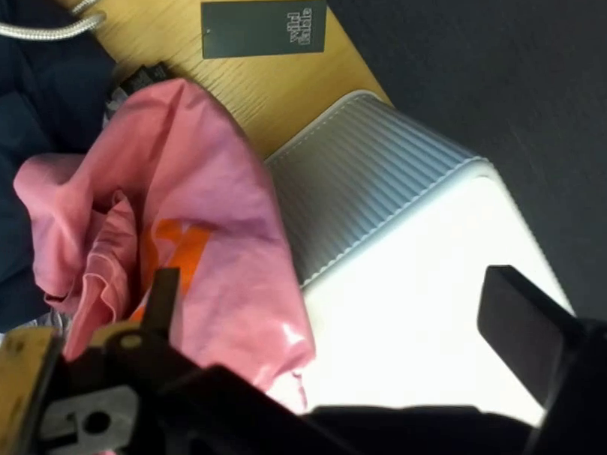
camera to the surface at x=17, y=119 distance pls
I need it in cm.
30.8
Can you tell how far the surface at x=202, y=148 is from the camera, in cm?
35.9
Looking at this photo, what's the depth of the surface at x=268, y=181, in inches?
13.5
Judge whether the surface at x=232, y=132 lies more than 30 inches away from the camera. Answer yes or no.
no
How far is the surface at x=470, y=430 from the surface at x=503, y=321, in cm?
6.7
